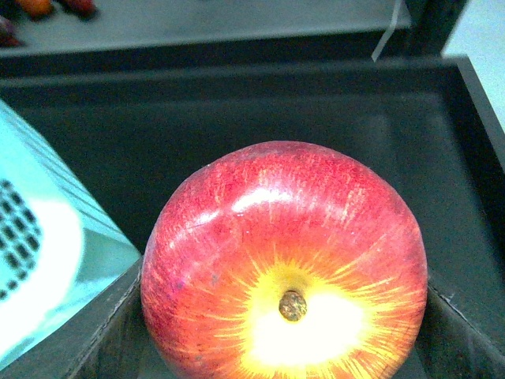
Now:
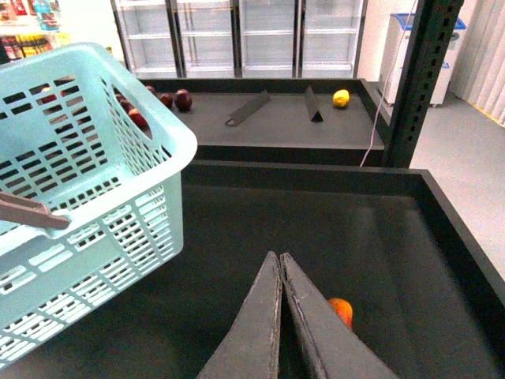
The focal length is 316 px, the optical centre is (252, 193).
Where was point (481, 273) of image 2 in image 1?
out of view
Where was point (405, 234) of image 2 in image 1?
[427, 153]
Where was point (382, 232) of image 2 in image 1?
[400, 152]
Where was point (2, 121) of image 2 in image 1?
out of view
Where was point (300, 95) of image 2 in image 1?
out of view
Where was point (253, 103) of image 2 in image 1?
out of view
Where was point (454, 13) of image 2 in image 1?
out of view
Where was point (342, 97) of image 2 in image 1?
out of view
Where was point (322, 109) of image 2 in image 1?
out of view
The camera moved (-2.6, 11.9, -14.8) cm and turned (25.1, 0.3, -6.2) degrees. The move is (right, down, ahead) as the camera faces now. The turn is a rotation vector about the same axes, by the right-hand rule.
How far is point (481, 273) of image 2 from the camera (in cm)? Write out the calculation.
In image 1: out of view, so can't triangulate
Depth by eye ≈ 52.6 cm
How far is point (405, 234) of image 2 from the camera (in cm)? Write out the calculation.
In image 1: (427, 153)
Lens distortion: small
With the camera's turn undone = (427, 153) rotated by (-25.1, -0.3, 6.2) degrees = (430, 315)
Parallax in y = 315 - 234 = 81 px
Pixels from centre = 315 - 193 = 122 px
Depth = (focal length · move down - pixels from centre · move ahead) / parallax = (316 · 11.9 - 122 · (-14.8)) / 81 = (3760.4 - (-1805.6)) / 81 = 5566 / 81 = 68.7 cm
